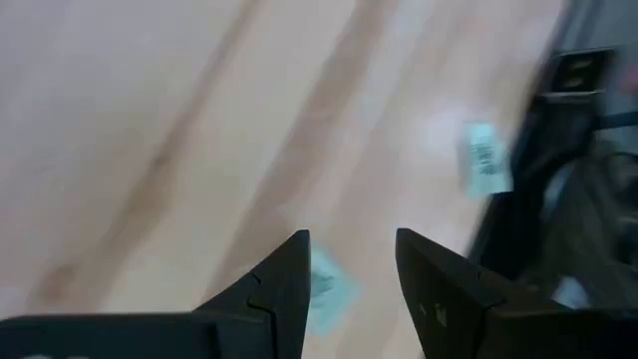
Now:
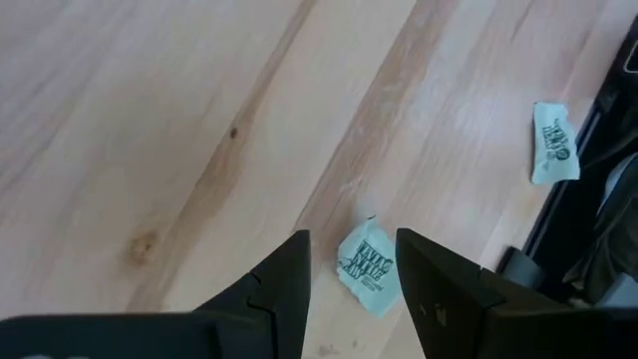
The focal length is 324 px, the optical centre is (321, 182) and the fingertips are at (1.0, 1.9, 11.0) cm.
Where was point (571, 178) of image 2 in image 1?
[503, 190]
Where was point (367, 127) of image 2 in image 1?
[299, 151]
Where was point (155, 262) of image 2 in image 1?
[72, 296]
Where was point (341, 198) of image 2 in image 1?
[277, 219]
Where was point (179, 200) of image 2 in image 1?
[100, 232]
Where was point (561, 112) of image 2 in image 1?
[488, 130]
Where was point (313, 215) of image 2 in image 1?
[246, 237]
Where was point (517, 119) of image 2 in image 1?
[448, 137]
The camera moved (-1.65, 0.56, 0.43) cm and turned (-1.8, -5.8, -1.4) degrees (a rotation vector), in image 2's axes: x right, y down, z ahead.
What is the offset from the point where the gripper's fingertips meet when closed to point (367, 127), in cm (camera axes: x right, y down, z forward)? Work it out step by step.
In image 1: (299, 151)
Lens distortion: small
Corrected for the turn = (299, 151) rotated by (1.8, 5.8, 1.4) degrees = (333, 141)
Disparity in x = 333 − 367 = -34 px
Pixels from centre = 333 − 321 = 12 px
Depth = (focal length × move right − pixels from centre × move ahead) / disparity = (324 × (-1.65) − 12 × 0.43) / (-34) = (-534.6 − 5.16) / (-34) = -539.76 / (-34) = 15.9 cm
Right of the camera = (x − centre x) × depth / focal length = (367 − 321) × 15.9 / 324 = 2.3 cm
Down from the camera = (y − centre y) × depth / focal length = (127 − 182) × 15.9 / 324 = -2.7 cm
From the fingertips = (right, down, depth) − fingertips = (2.3, -2.7, 15.9) − (1.0, 1.9, 11.0) = (1.3, -4.6, 4.9) cm
Would the fingertips close on that exact spot? no
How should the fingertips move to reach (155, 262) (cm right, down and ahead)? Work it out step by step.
In image 1: (72, 296)
Lens distortion: small
Corrected for the turn = (72, 296) rotated by (1.8, 5.8, 1.4) degrees = (120, 272)
Disparity in x = 120 − 155 = -35 px
Pixels from centre = 120 − 321 = -201 px
Depth = (focal length × move right − pixels from centre × move ahead) / disparity = (324 × (-1.65) − (-201) × 0.43) / (-35) = (-534.6 − (-86.43)) / (-35) = -448.17 / (-35) = 12.8 cm
Right of the camera = (x − centre x) × depth / focal length = (155 − 321) × 12.8 / 324 = -6.6 cm
Down from the camera = (y − centre y) × depth / focal length = (262 − 182) × 12.8 / 324 = 3.2 cm
From the fingertips = (right, down, depth) − fingertips = (-6.6, 3.2, 12.8) − (1.0, 1.9, 11.0) = (-7.6, 1.3, 1.8) cm
Would the fingertips close on that exact spot? no
